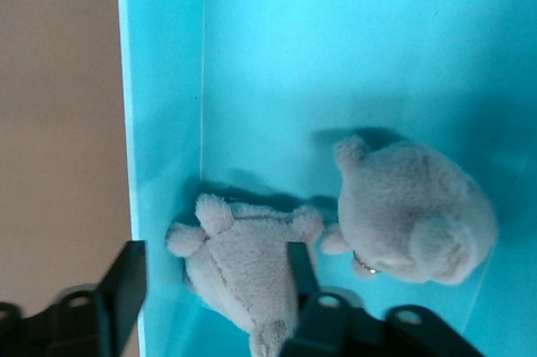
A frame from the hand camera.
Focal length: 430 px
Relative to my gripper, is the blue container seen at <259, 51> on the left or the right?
right
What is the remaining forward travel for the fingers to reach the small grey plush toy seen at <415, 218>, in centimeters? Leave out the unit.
7
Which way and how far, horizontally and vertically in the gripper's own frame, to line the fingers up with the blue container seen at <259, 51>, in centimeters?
right by 2, up by 9
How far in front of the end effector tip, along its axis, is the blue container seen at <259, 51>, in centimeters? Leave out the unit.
13
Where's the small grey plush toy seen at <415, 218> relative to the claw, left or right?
right
